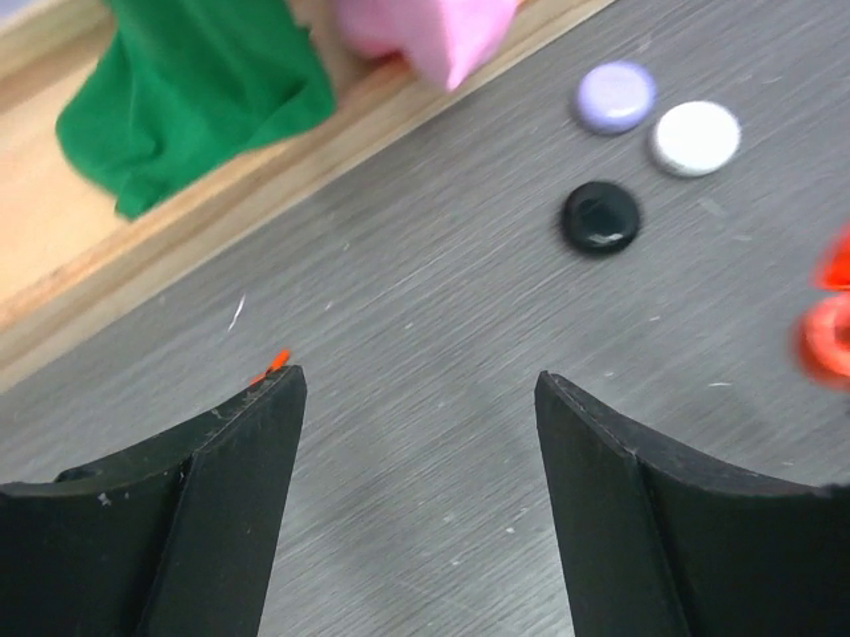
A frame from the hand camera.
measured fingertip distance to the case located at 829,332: 100 millimeters
